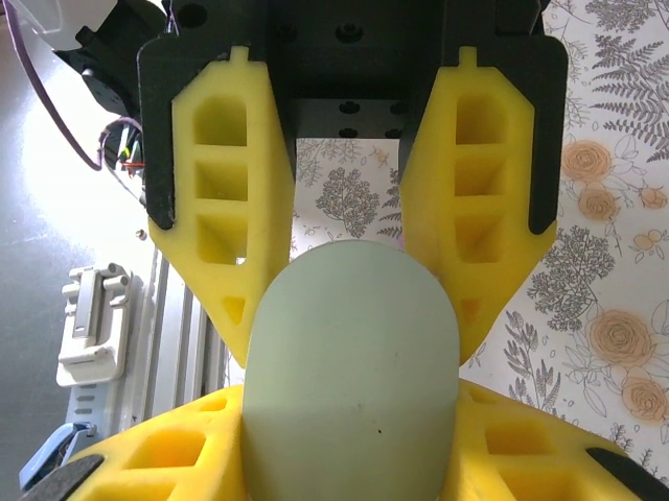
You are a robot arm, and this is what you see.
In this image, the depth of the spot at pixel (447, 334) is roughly 3 inches.
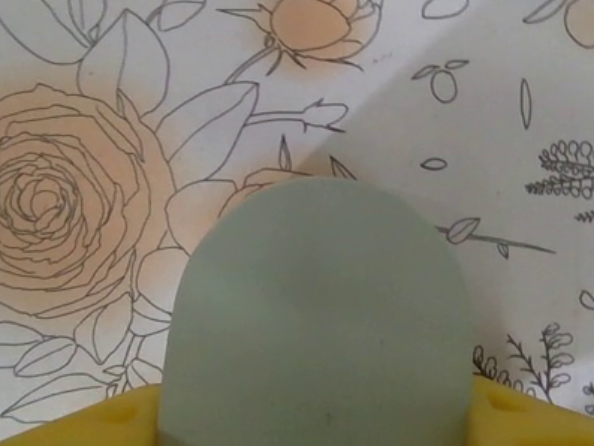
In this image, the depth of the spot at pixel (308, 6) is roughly 4 inches.
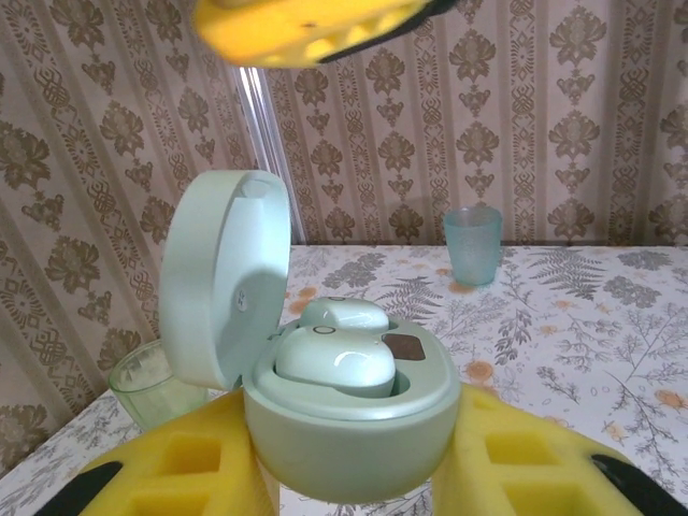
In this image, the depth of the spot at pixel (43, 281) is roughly 19 inches.
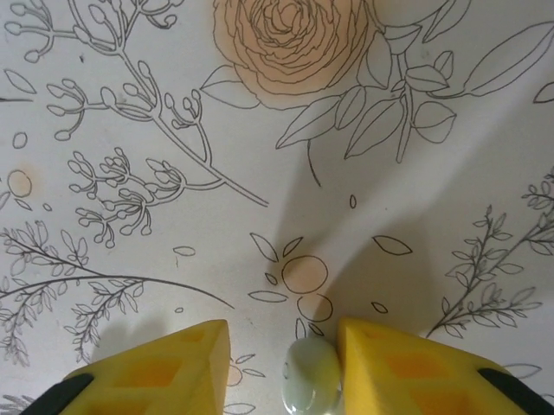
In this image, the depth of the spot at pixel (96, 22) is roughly 4 inches.
